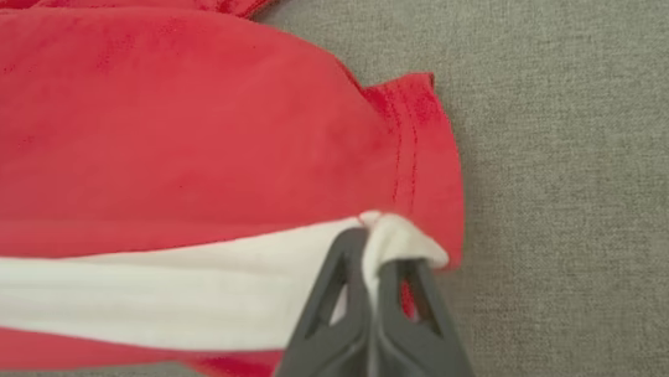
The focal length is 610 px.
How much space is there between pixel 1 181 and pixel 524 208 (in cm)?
21.5

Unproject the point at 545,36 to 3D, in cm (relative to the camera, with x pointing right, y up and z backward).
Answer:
(7.4, 5.4, -21.2)

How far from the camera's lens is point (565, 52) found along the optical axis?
0.676 feet

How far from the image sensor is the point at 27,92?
0.921 feet

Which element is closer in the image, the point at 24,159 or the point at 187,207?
the point at 187,207

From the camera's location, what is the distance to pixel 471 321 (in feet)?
0.595

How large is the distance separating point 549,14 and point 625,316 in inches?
4.36

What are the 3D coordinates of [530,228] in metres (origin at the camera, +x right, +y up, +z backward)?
(0.062, -0.012, -0.185)

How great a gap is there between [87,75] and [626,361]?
0.785 feet

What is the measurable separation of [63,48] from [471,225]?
0.196m

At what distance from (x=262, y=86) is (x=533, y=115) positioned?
0.106 metres

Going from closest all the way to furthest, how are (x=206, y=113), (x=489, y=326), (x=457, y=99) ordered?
(x=489, y=326) < (x=457, y=99) < (x=206, y=113)

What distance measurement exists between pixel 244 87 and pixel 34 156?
0.098m

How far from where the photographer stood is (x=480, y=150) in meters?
0.203

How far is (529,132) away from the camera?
0.652ft

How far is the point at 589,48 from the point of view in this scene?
0.203 metres

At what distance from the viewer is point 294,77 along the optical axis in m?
0.241

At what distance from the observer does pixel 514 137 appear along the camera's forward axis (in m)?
0.200

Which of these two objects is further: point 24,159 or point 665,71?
point 24,159

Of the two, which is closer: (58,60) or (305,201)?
(305,201)

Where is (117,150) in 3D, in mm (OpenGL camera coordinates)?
(-88, 15, -259)

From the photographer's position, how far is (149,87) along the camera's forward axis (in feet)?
0.873

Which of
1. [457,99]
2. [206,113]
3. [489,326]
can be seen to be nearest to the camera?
[489,326]
